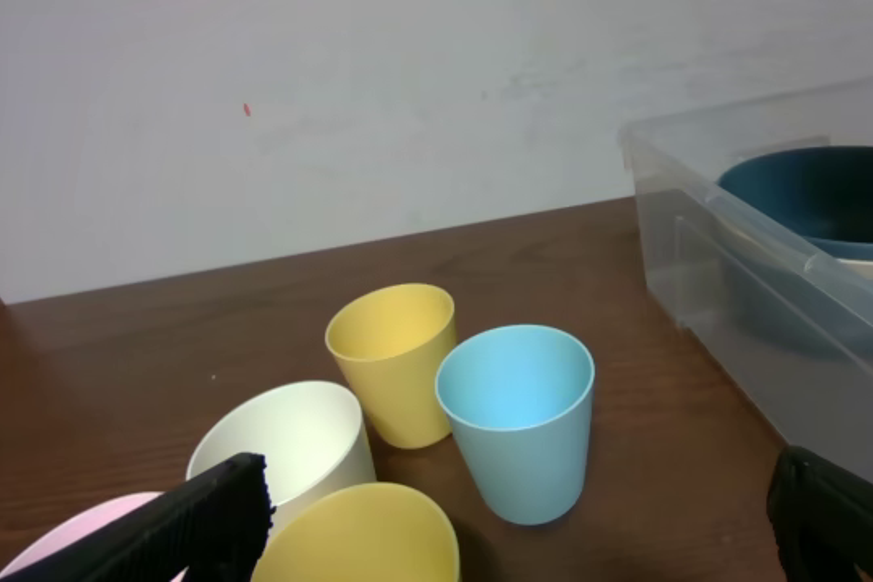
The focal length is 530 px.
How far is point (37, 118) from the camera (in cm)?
52.0
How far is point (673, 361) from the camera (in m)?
0.368
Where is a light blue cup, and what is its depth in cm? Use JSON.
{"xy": [518, 411], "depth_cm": 30.3}
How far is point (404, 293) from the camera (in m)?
0.338
